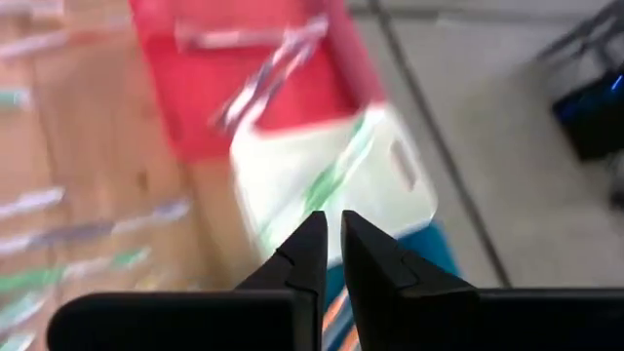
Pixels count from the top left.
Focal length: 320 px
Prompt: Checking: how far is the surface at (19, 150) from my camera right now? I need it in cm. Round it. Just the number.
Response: 29

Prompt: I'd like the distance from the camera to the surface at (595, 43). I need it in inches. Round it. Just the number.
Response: 91

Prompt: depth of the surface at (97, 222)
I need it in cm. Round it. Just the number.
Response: 29

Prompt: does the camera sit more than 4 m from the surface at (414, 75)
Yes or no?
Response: no

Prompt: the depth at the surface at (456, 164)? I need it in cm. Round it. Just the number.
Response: 171

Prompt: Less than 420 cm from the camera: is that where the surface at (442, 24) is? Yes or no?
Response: yes

